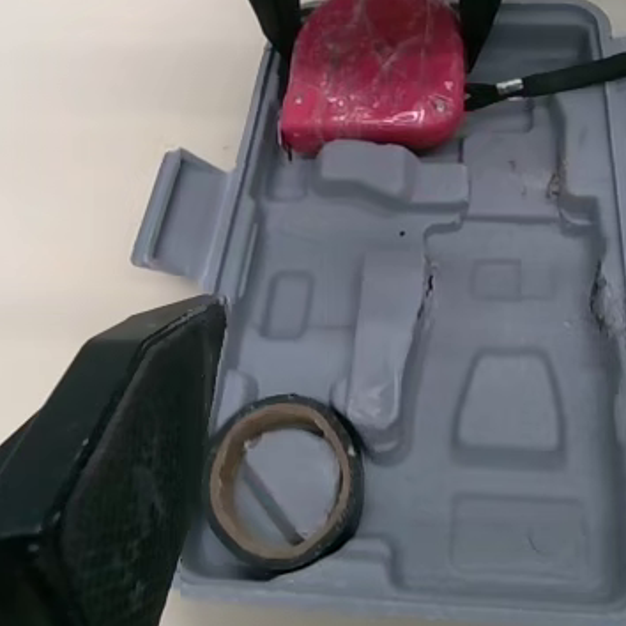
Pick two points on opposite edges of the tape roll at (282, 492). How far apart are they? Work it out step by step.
Physical size ≈ 4.2 cm
Endpoints: (282, 395), (282, 572)
Size in pixels = 572 - 395 = 177 px
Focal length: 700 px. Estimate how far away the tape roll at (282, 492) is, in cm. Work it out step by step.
Depth = focal length × physical size / size in pixels = 700 × 4.2 / 177 = 16.6 cm
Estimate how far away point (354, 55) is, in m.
0.230
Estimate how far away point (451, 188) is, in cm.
21.4
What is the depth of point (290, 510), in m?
0.169
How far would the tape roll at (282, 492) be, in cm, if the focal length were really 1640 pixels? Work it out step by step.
Depth = focal length × physical size / size in pixels = 1640 × 4.2 / 177 = 38.9 cm
